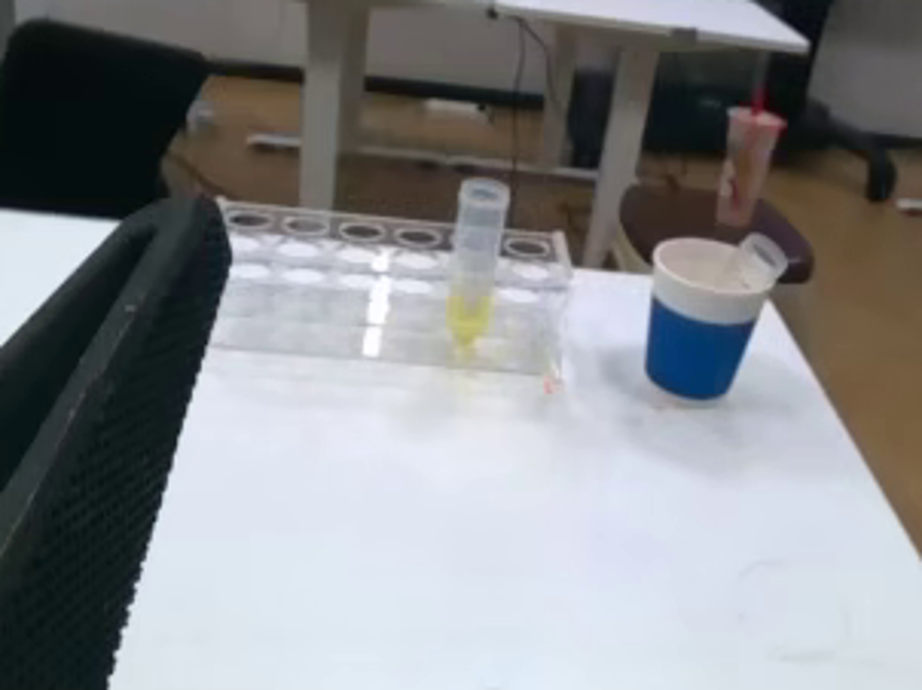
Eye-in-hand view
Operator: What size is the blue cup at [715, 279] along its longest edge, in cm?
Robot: ~10.3 cm
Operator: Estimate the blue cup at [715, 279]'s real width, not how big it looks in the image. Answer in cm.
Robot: ~6.8 cm
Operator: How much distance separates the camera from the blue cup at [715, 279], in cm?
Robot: ~66.2 cm
